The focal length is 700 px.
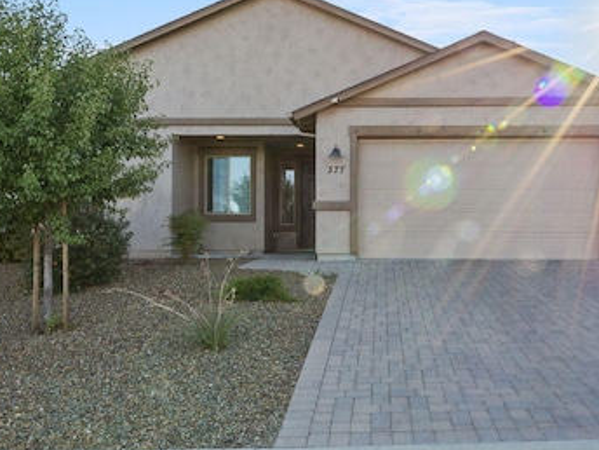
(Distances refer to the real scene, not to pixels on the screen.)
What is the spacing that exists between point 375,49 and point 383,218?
5205 millimetres

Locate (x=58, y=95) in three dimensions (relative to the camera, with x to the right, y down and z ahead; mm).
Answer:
(-2796, -1509, 8576)

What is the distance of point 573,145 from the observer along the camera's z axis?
572 inches

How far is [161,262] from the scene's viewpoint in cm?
1661

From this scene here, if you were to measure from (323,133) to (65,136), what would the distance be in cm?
777

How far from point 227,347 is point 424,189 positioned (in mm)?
8321

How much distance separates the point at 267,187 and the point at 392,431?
14468 millimetres

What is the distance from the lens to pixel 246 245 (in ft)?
62.8

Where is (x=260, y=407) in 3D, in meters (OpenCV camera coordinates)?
(-0.33, 1.57, 6.04)

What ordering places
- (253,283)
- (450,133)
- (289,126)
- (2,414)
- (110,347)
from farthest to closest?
(289,126), (450,133), (253,283), (110,347), (2,414)

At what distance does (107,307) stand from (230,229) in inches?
356

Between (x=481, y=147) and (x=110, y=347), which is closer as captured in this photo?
(x=110, y=347)

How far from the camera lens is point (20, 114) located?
8.35 meters

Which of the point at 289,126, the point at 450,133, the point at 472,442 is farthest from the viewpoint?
the point at 289,126

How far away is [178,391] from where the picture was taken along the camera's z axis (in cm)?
652

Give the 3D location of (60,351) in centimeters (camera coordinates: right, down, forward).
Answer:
(-268, 143, 814)

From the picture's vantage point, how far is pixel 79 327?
925 cm

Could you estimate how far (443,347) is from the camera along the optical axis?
7.72 meters

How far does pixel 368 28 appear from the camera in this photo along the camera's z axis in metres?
18.0

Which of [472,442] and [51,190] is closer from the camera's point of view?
[472,442]

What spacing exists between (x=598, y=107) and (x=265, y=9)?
28.5 feet

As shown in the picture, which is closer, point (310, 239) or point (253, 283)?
point (253, 283)

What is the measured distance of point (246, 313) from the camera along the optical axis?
9542 millimetres
